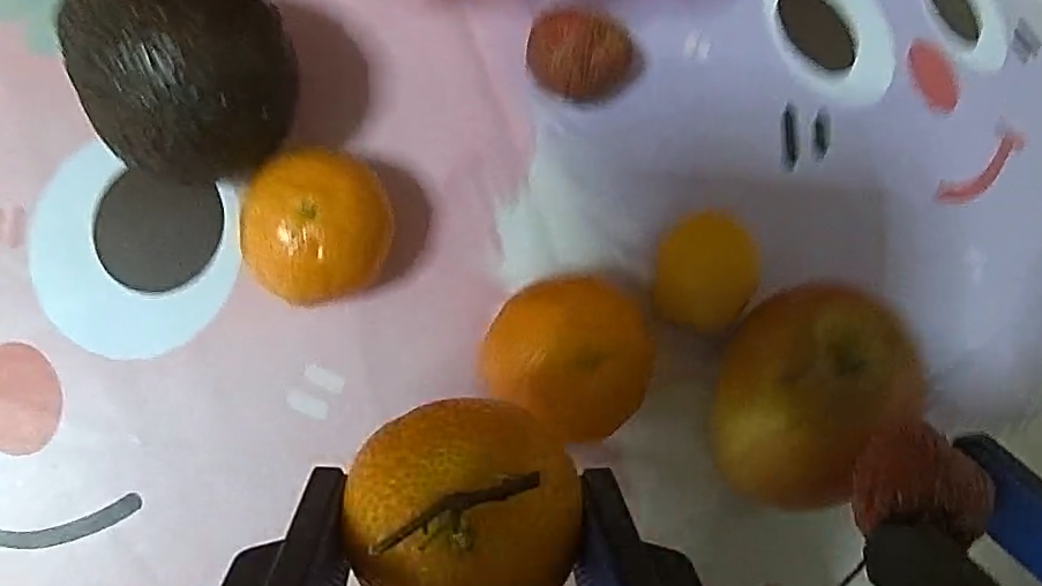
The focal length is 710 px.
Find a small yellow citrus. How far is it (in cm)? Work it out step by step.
Location: (707, 268)
Opposite edges: (697, 333), (716, 210)
Size in the image = √((716 - 697)² + (333 - 210)²) = 124 px
Actual size ≈ 3.6 cm
Distance = focal length · actual size / size in the image = 710 · 3.6 / 124 = 20.6 cm
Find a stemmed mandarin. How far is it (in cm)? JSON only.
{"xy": [460, 515], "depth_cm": 9.8}
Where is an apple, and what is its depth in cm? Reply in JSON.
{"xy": [814, 405], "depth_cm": 16.4}
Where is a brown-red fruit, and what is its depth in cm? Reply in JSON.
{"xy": [911, 480], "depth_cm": 11.3}
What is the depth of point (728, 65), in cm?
22.5
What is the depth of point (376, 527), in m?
0.10
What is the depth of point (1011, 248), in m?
0.24
